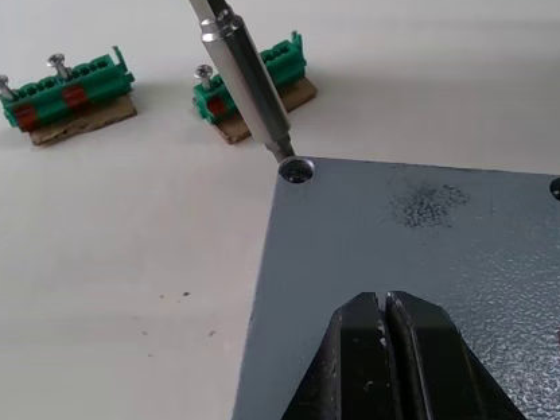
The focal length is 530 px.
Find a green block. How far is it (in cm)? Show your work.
Position in the image: (51, 98)
Endpoints: (7, 117), (125, 68)
Apparent size = sqrt((125 - 7)**2 + (117 - 68)**2) = 128 px
Physical size ~ 4.7 cm
Distance = focal length * physical size / apparent size = 530 * 4.7 / 128 = 19.5 cm
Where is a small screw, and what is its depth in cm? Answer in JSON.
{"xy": [203, 76], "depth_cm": 19.0}
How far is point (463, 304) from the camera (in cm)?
10.7
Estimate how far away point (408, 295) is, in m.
0.099
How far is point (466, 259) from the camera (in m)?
0.112
